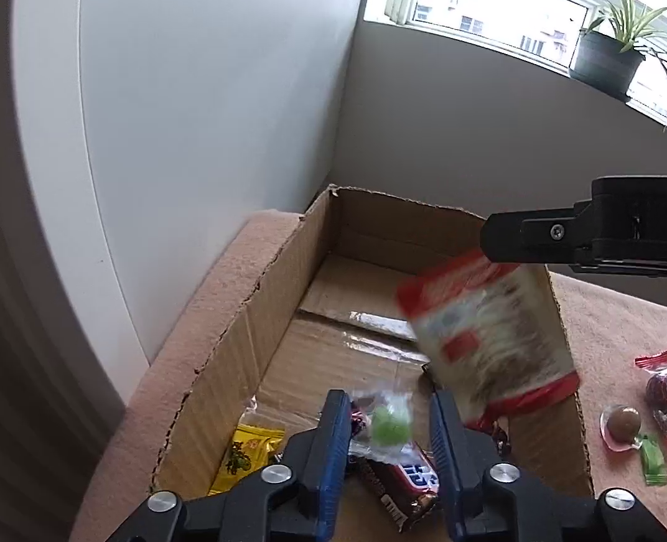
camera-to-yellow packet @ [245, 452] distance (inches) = 6.5
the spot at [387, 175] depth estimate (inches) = 29.4
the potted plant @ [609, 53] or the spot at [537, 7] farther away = spot at [537, 7]
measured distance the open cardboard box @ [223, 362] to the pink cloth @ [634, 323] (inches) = 14.5
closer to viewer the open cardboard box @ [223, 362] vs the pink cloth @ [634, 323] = open cardboard box
